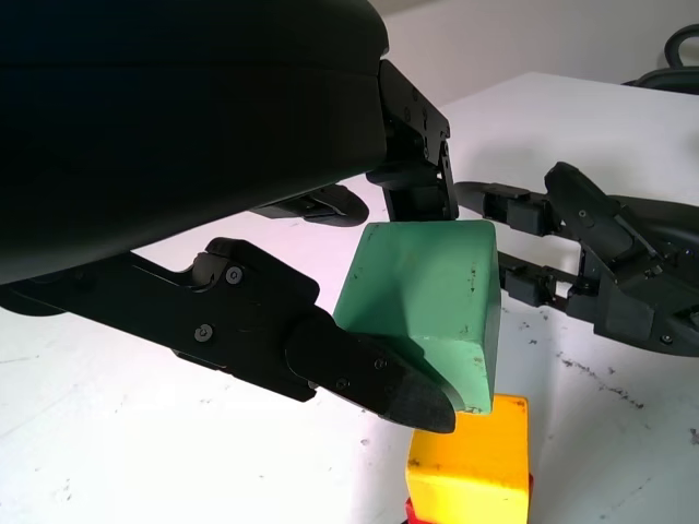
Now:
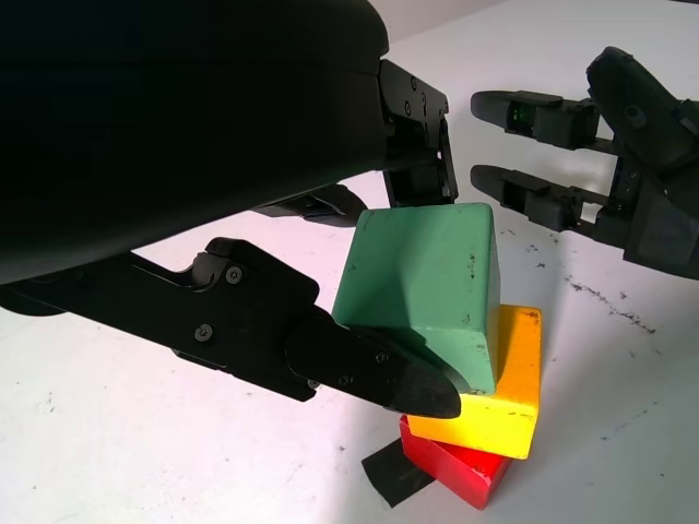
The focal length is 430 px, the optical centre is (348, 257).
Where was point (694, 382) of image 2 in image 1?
[684, 458]
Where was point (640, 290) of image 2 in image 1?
[626, 366]
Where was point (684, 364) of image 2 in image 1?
[673, 439]
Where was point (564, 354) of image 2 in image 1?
[558, 430]
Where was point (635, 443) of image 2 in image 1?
[632, 521]
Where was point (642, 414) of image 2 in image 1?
[637, 490]
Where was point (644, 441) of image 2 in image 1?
[641, 519]
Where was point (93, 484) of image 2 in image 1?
out of view
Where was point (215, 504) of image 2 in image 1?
out of view
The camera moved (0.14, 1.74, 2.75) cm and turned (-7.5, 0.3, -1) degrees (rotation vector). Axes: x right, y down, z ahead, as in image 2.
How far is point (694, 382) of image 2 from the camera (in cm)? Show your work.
In image 1: (684, 458)
Lens distortion: small
Corrected for the turn = (684, 458) rotated by (7.5, -0.3, 1) degrees = (661, 398)
Shift in x = 661 - 694 = -33 px
Pixels from centre = 661 - 348 = 313 px
Depth = (focal length * move right - pixels from centre * move ahead) / shift = (430 * 0.14 - 313 * 2.75) / (-33) = (60.2 - 860.75) / (-33) = -800.55 / (-33) = 24.3 cm
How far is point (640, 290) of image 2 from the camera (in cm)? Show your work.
In image 1: (626, 366)
Lens distortion: small
Corrected for the turn = (626, 366) rotated by (7.5, -0.3, 1) degrees = (615, 312)
Shift in x = 615 - 640 = -25 px
Pixels from centre = 615 - 348 = 267 px
Depth = (focal length * move right - pixels from centre * move ahead) / shift = (430 * 0.14 - 267 * 2.75) / (-25) = (60.2 - 734.25) / (-25) = -674.05 / (-25) = 27.0 cm
